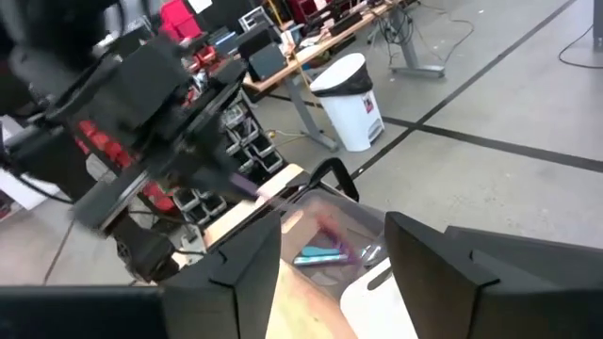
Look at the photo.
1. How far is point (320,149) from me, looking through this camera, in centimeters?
262.9 centimeters
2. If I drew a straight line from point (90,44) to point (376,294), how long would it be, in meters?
0.394 meters
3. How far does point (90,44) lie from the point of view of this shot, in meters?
0.214 meters
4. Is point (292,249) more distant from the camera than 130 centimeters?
Nope
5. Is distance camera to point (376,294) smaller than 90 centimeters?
Yep
